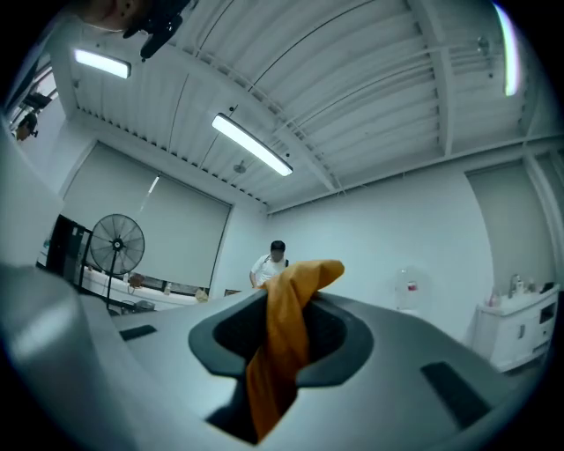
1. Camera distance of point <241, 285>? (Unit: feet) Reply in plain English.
8.9 ft from the camera.
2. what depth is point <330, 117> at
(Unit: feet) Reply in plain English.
Point <330, 117> sits about 4.1 ft away.
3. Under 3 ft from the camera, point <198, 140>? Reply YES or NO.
NO
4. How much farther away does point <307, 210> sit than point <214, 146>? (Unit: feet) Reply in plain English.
Around 2.9 ft deeper.
